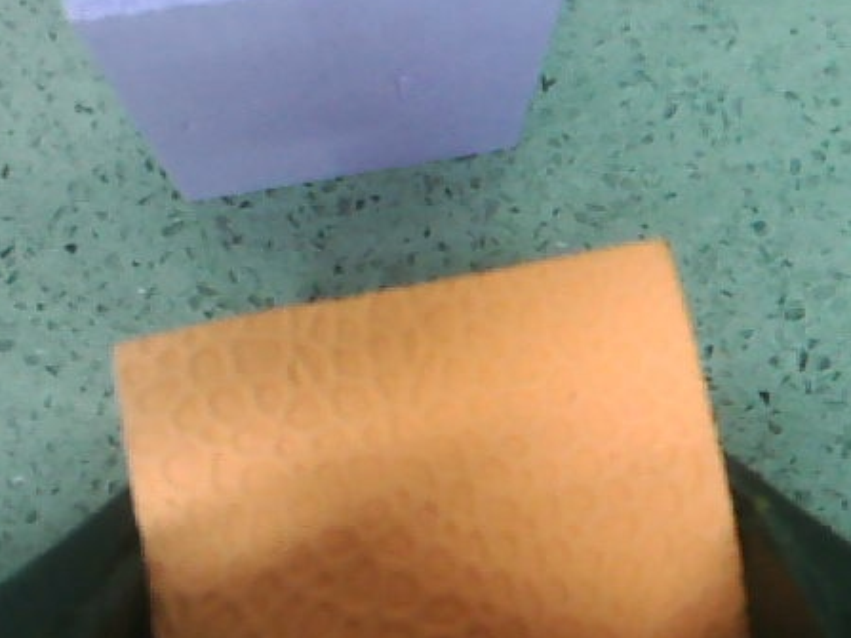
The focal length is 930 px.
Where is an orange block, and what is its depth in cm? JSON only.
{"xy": [433, 505], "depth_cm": 9.4}
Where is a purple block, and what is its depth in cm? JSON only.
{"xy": [284, 33], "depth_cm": 11.3}
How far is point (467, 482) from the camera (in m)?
0.10
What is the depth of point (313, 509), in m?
0.09
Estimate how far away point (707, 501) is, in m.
0.10
